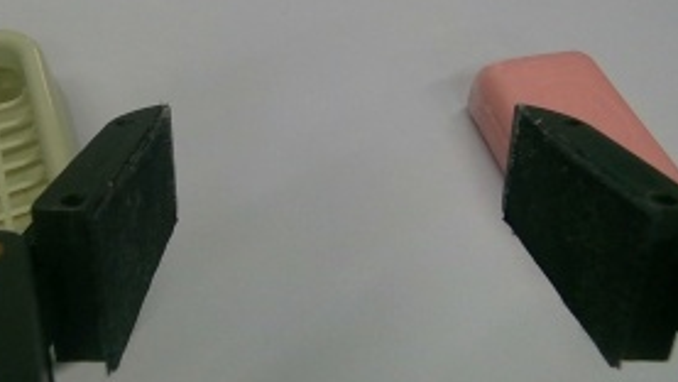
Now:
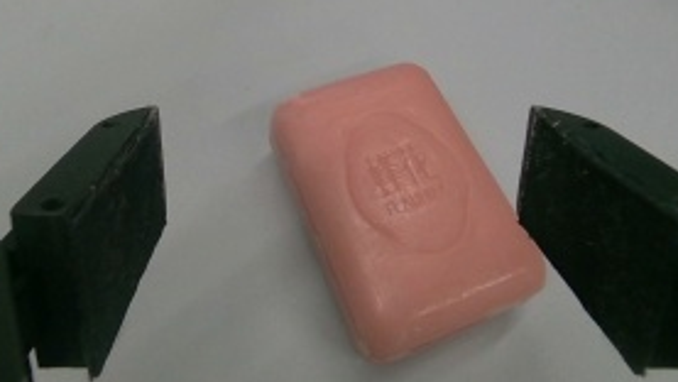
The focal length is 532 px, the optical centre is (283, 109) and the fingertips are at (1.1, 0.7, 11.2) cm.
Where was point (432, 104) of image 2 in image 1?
[599, 78]
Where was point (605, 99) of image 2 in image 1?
out of view
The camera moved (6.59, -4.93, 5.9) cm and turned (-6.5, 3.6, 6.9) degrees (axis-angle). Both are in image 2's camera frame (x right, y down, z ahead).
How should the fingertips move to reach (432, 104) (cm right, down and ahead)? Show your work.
Match in image 1: (599, 78)
Lens distortion: small
Without the rotation = (599, 78) rotated by (6.5, -3.6, -6.9) degrees = (551, -16)
Shift in y = -16 − 104 = -120 px
Pixels from centre = -16 − 109 = -125 px
Depth = (focal length × move down − pixels from centre × move ahead) ÷ shift = (532 × (-4.93) − (-125) × 5.9) ÷ (-120) = (-2622.76 − (-737.5)) ÷ (-120) = -1885.26 ÷ (-120) = 15.7 cm
Right of the camera = (x − centre x) × depth ÷ focal length = (432 − 283) × 15.7 ÷ 532 = 4.4 cm
Down from the camera = (y − centre y) × depth ÷ focal length = (104 − 109) × 15.7 ÷ 532 = -0.1 cm
From the fingertips = (right, down, depth) − fingertips = (4.4, -0.1, 15.7) − (1.1, 0.7, 11.2) = (3.3, -0.8, 4.5) cm
Would the fingertips close on that exact spot? no
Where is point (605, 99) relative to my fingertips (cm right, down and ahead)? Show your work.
Match in image 1: out of view, so can't triangulate
Depth ≈ 19.4 cm
Right of the camera ≈ 11.9 cm
Down from the camera ≈ -0.4 cm
From the fingertips = (right, down, depth) − fingertips = (11.9, -0.4, 19.4) − (1.1, 0.7, 11.2) = (10.8, -1.1, 8.2) cm
Would the fingertips close on that exact spot? no
